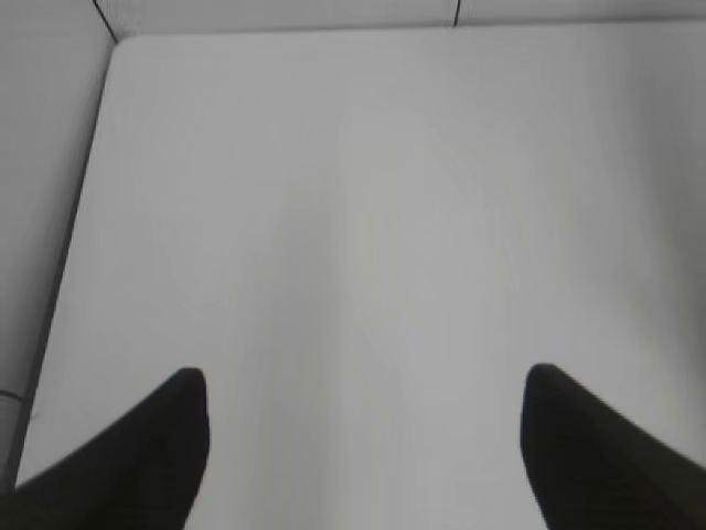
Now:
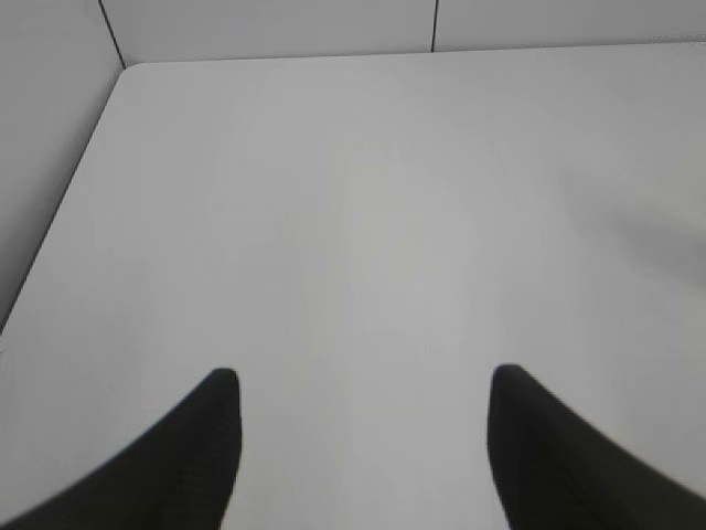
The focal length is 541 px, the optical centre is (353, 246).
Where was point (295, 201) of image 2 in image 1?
[302, 237]
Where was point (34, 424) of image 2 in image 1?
hidden
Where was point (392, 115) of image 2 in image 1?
[405, 120]
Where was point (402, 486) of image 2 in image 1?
out of view
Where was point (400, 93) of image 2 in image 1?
[416, 88]
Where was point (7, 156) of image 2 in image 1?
[12, 202]
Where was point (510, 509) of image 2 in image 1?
on the gripper
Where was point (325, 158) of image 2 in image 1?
[334, 179]
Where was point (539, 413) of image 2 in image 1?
on the gripper
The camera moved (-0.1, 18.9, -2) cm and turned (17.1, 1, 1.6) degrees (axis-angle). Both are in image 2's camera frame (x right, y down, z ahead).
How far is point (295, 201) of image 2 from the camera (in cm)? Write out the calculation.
Same point in image 1: (302, 237)
Lens distortion: small
Without the rotation = (302, 237) rotated by (-17.1, -1, -1.6) degrees = (292, 404)
Shift in y = 404 - 201 = 203 px
Pixels from centre = 404 - 246 = 158 px
Depth = (focal length · move down - pixels from centre · move ahead) / shift = (541 · 18.9 - 158 · (-2)) / 203 = (10224.9 - (-316)) / 203 = 10540.9 / 203 = 51.9 cm
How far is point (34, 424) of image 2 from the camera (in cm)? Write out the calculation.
Same point in image 1: hidden, so can't triangulate
Estimated depth ≈ 37.4 cm
